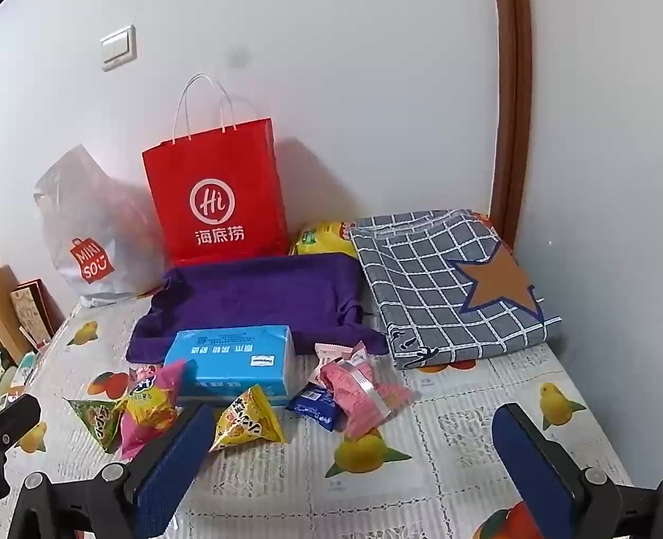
**Please report the distance between the lens and the point at (222, 336).**
15 inches

**So which is further, the point at (98, 360) or the point at (551, 217)?**
The point at (551, 217)

**is the camera less than 10 inches away from the point at (444, 282)
Return a boolean.**
False

